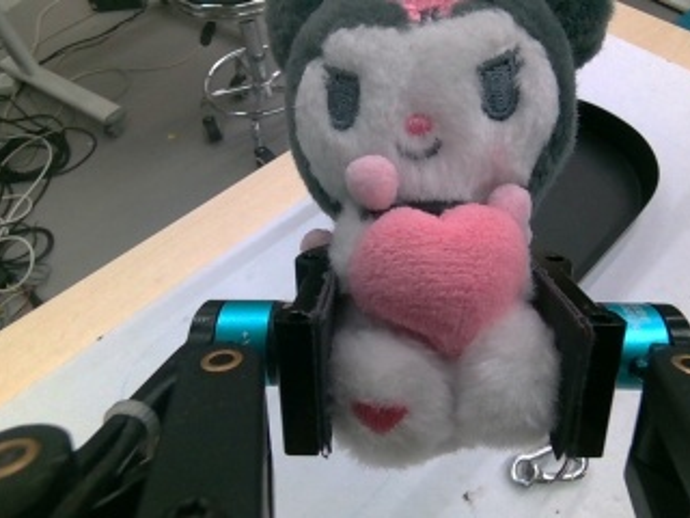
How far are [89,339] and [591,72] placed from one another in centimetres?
53.6

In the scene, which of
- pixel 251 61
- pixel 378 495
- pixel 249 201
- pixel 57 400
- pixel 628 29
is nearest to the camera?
pixel 378 495

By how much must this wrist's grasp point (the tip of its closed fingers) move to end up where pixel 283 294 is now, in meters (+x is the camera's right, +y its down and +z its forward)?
(-0.064, 0.020, 0.240)

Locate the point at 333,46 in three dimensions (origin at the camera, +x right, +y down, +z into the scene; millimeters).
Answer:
(-2, -31, 69)

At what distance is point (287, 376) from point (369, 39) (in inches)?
2.06

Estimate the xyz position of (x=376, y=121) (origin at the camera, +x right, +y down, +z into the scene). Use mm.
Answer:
(5, -20, 68)

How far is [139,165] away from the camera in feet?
4.440

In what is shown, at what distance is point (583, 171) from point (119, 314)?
0.403 meters

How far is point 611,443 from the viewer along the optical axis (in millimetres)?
275

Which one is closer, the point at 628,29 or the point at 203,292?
the point at 203,292

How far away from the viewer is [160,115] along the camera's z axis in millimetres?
1465

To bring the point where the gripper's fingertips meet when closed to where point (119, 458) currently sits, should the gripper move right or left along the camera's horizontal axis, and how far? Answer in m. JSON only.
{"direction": "left", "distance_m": 0.048}

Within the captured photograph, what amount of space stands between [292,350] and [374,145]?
34 millimetres

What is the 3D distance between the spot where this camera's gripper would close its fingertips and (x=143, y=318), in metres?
0.290

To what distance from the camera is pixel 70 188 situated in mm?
1315

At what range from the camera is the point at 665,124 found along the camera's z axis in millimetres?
427

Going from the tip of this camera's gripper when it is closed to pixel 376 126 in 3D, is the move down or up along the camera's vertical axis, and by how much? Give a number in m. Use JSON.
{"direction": "up", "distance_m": 0.025}

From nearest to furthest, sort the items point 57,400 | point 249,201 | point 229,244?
1. point 57,400
2. point 229,244
3. point 249,201

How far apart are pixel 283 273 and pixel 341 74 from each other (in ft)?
0.981

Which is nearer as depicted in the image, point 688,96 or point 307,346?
point 307,346

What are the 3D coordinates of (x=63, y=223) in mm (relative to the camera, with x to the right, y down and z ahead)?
(-719, -92, 1252)

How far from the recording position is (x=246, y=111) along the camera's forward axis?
140.5 cm

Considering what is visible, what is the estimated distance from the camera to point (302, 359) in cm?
7.3

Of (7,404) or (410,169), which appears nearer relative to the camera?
(410,169)

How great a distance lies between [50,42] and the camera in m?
1.719

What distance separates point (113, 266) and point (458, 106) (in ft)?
1.286

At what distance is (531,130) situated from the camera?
0.220 ft
